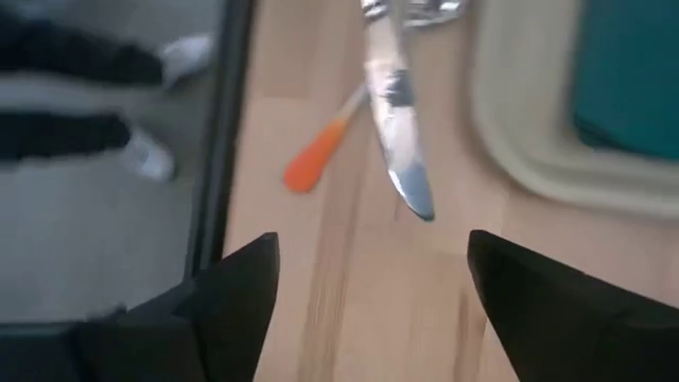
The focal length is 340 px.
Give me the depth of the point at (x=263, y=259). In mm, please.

Approximately 89 millimeters.

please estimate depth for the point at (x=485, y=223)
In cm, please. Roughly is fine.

22 centimeters from the camera.

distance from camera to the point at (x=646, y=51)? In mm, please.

Maybe 197 millimeters.

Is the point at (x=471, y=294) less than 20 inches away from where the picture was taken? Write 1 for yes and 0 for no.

1

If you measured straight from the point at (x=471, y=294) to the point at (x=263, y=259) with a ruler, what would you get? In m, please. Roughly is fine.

~0.18 meters

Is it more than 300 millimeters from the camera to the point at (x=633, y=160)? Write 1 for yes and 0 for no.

0

